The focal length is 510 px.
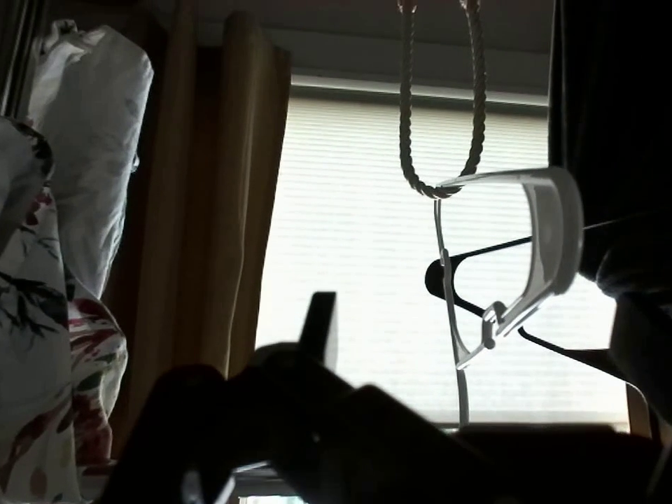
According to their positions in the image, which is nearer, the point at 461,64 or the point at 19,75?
the point at 19,75

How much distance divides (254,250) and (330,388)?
3.536 feet

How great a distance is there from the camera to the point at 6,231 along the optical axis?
1.159 feet

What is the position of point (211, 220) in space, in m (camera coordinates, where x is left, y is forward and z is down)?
(0.267, 1.139, -0.068)

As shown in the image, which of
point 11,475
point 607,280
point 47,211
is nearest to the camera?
point 11,475

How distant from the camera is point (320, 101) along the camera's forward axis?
138.4 cm

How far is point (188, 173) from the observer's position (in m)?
1.18

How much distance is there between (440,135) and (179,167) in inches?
27.21

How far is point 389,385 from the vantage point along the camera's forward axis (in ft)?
4.04

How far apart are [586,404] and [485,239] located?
19.99 inches

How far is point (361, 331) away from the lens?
1.25 m

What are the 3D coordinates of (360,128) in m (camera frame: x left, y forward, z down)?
(-0.066, 1.373, -0.331)

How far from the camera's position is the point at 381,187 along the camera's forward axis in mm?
1337

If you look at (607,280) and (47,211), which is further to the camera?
(607,280)

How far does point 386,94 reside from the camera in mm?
1397

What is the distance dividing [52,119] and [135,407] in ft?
2.42

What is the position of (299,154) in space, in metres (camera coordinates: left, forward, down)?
(0.091, 1.346, -0.254)

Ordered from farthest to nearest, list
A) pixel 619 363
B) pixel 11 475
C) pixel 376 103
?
pixel 376 103 > pixel 11 475 > pixel 619 363

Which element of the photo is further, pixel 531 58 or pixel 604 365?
pixel 531 58

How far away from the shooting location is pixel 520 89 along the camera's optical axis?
143.8 centimetres

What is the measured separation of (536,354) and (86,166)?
3.963 feet

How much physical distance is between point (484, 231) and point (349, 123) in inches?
18.05

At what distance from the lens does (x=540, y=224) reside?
0.600 ft
